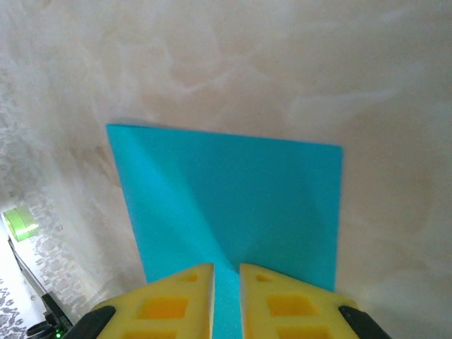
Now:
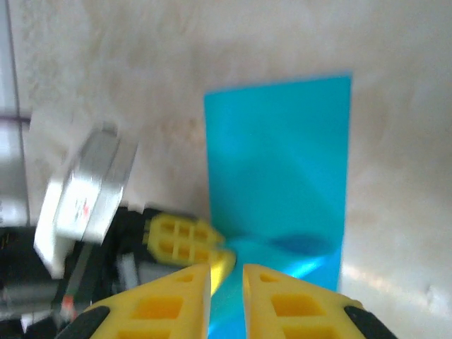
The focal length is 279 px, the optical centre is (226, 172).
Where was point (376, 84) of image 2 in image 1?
[411, 103]
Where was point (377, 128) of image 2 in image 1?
[415, 209]
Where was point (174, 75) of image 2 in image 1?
[60, 74]
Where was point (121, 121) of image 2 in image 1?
[33, 136]
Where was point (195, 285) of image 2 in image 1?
on the gripper
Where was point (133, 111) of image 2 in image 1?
[39, 125]
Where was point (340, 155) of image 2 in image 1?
[330, 248]
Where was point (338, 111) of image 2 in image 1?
[320, 159]
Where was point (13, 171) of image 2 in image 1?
out of view
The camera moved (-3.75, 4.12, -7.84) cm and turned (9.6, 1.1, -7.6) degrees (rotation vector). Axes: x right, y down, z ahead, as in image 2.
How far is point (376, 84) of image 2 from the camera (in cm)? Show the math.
Same point in image 1: (411, 103)
Lens distortion: small
Without the rotation = (411, 103) rotated by (-9.6, -1.1, 7.6) degrees = (404, 175)
Parallax in y = 175 - 84 = 91 px
Pixels from centre = 175 - 172 = 3 px
Depth = (focal length * move down - pixels from centre * move ahead) / parallax = (279 * 4.12 - 3 * (-7.84)) / 91 = (1149.48 - (-23.52)) / 91 = 1173 / 91 = 12.9 cm
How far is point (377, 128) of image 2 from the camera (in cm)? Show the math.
Same point in image 1: (415, 209)
Lens distortion: small
Without the rotation = (415, 209) rotated by (-9.6, -1.1, 7.6) degrees = (406, 283)
Parallax in y = 283 - 128 = 155 px
Pixels from centre = 283 - 172 = 111 px
Depth = (focal length * move down - pixels from centre * move ahead) / parallax = (279 * 4.12 - 111 * (-7.84)) / 155 = (1149.48 - (-870.24)) / 155 = 2019.72 / 155 = 13.0 cm
